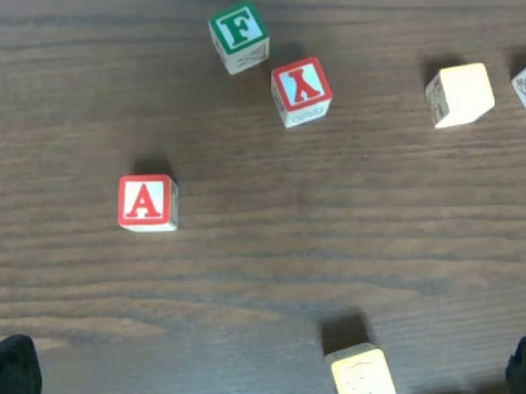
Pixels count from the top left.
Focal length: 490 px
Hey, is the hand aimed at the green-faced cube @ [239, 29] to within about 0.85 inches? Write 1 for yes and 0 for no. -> 0
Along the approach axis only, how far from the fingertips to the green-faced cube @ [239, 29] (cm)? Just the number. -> 25.2
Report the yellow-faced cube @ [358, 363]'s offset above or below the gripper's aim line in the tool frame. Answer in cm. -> down 13.4
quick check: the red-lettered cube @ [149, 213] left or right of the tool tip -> left
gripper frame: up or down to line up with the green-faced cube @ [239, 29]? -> up
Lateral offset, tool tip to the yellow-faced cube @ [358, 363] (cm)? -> right 5.0
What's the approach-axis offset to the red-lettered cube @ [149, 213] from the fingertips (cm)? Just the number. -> 18.1
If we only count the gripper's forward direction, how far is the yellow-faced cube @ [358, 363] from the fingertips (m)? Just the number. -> 0.132
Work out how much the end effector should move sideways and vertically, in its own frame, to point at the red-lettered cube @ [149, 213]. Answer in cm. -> left 7.1; down 6.5
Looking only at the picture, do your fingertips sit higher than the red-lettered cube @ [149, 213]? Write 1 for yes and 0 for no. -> 0
